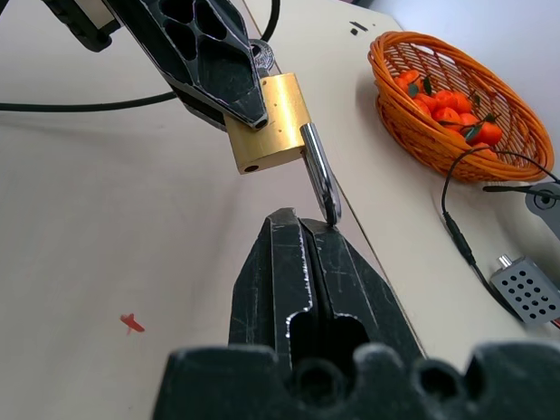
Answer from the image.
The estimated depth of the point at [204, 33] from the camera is 9.1 cm.
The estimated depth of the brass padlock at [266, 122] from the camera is 9.3 cm.
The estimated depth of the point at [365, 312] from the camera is 6.2 cm.
